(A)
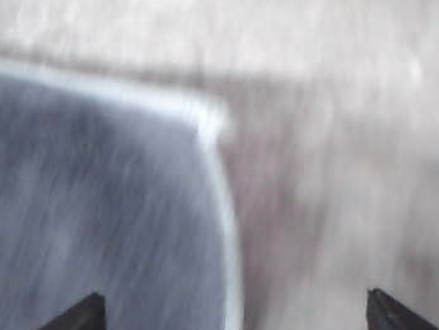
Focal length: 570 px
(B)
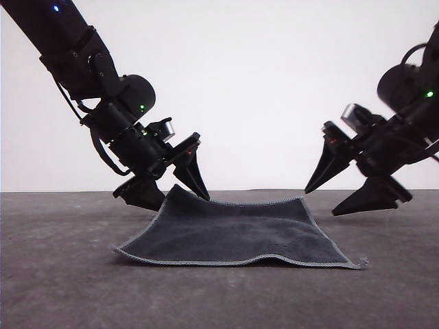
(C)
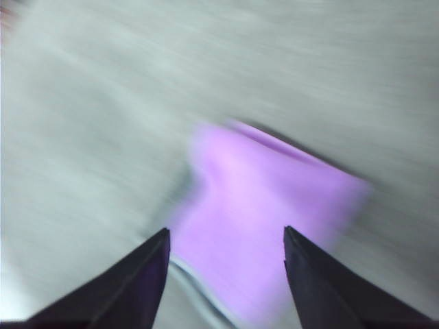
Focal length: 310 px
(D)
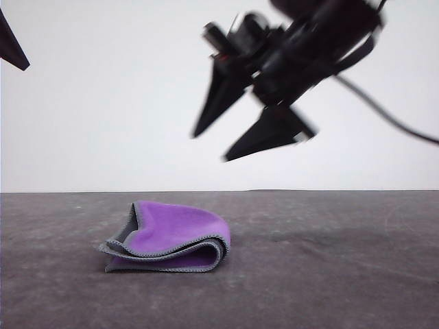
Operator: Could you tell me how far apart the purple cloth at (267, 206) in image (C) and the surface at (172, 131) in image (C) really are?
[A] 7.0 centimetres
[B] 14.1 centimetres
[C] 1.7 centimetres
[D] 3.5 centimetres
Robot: B
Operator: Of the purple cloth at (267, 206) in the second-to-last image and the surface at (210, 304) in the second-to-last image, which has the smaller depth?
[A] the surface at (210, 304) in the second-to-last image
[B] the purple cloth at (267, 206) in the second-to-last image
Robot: B
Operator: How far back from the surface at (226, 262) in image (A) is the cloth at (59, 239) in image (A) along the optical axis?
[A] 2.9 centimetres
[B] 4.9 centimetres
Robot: B
